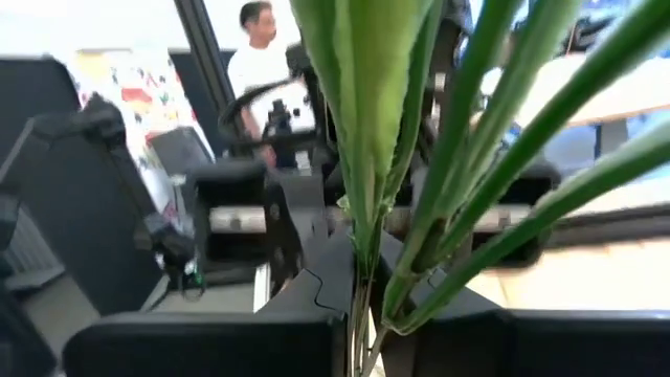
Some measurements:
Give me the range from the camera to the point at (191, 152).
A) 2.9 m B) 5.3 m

A

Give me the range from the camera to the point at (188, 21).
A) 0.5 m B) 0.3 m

A

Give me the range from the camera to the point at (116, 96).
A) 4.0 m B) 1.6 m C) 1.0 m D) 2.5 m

D

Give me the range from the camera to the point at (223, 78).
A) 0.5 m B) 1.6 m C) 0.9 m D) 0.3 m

A

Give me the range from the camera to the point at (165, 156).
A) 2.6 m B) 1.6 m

A

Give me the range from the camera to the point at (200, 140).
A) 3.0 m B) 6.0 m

A

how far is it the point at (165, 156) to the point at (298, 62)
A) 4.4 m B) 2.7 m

B

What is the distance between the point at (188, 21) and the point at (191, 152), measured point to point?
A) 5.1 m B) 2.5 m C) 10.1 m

B

